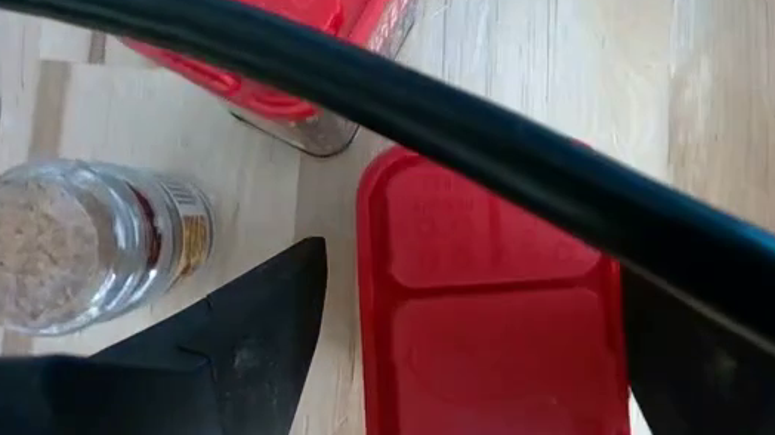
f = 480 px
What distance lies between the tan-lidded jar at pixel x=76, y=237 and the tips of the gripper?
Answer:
around 0.082 metres
